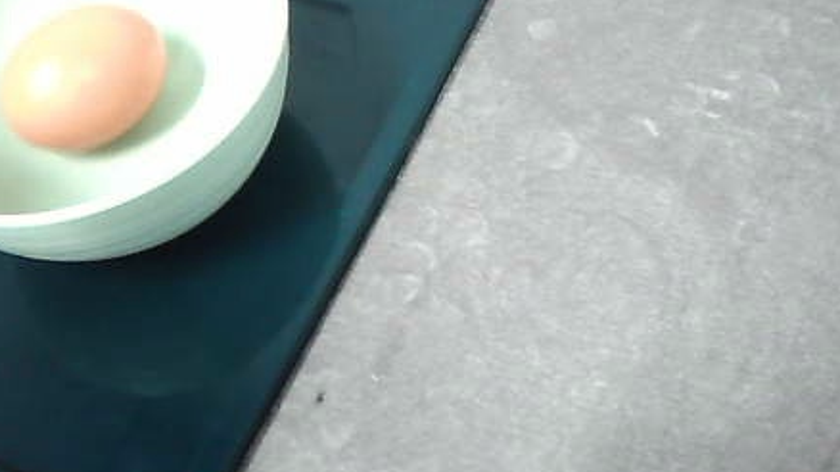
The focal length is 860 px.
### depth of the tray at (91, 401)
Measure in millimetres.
I'd say 269 millimetres.

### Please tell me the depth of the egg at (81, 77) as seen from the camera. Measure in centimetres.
The camera is 27.9 centimetres from the egg at (81, 77).

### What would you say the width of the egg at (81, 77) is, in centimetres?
About 5.7 centimetres.

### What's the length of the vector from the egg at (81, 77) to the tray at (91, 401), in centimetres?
That's roughly 10.4 centimetres.

